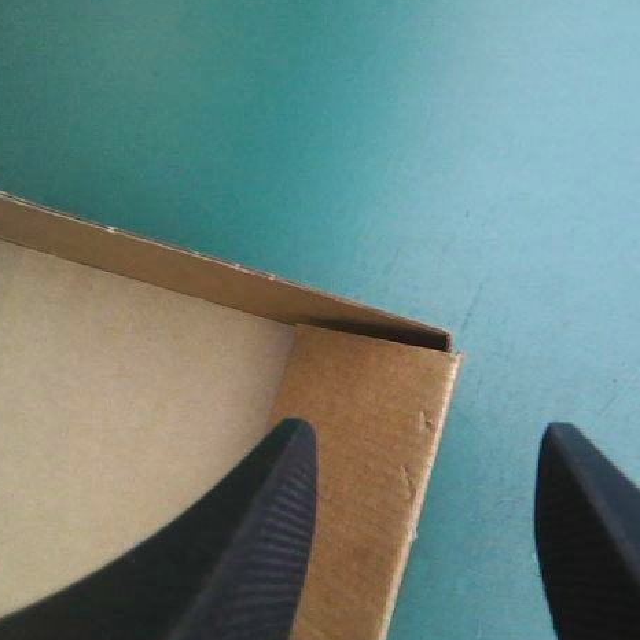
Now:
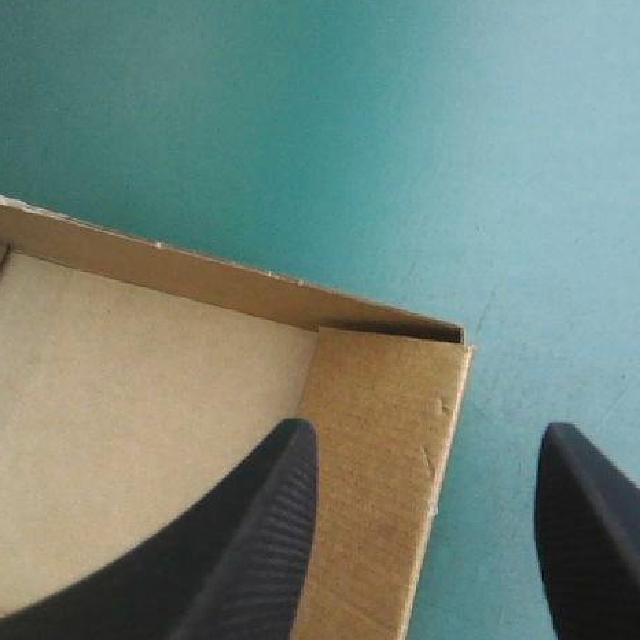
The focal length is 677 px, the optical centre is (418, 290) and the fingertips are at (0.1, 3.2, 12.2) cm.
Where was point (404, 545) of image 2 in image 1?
[380, 571]
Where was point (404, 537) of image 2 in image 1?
[380, 562]
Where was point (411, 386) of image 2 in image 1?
[392, 396]
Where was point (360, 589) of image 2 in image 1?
[333, 616]
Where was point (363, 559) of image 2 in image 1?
[336, 583]
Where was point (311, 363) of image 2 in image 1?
[286, 362]
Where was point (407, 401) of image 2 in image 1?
[387, 412]
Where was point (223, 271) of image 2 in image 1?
[187, 261]
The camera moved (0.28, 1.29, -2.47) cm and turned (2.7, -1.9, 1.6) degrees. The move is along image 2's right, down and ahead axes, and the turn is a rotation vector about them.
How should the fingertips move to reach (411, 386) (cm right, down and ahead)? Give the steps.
Match in image 1: (392, 396)
Lens distortion: small
Corrected for the turn = (392, 396) rotated by (-2.7, 1.9, -1.6) degrees = (418, 429)
Disparity in y = 429 - 386 = 43 px
Pixels from centre = 429 - 290 = 139 px
Depth = (focal length * move down - pixels from centre * move ahead) / disparity = (677 * 1.29 - 139 * (-2.47)) / 43 = (873.33 - (-343.33)) / 43 = 1216.66 / 43 = 28.3 cm
Right of the camera = (x - centre x) * depth / focal length = (411 - 418) * 28.3 / 677 = -0.3 cm
Down from the camera = (y - centre y) * depth / focal length = (386 - 290) * 28.3 / 677 = 4.0 cm
Offset = (right, down, depth) - fingertips = (-0.3, 4.0, 28.3) - (0.1, 3.2, 12.2) = (-0.4, 0.8, 16.1) cm
Between the fingers? no
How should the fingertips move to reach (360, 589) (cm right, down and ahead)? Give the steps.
Match in image 1: (333, 616)
Lens distortion: small
Corrected for the turn = (333, 616) rotated by (-2.7, 1.9, -1.6) degrees = (364, 657)
Disparity in y = 657 - 589 = 68 px
Pixels from centre = 657 - 290 = 367 px
Depth = (focal length * move down - pixels from centre * move ahead) / disparity = (677 * 1.29 - 367 * (-2.47)) / 68 = (873.33 - (-906.49)) / 68 = 1779.82 / 68 = 26.2 cm
Right of the camera = (x - centre x) * depth / focal length = (360 - 418) * 26.2 / 677 = -2.2 cm
Down from the camera = (y - centre y) * depth / focal length = (589 - 290) * 26.2 / 677 = 11.6 cm
Offset = (right, down, depth) - fingertips = (-2.2, 11.6, 26.2) - (0.1, 3.2, 12.2) = (-2.3, 8.4, 14.0) cm
Between the fingers? no
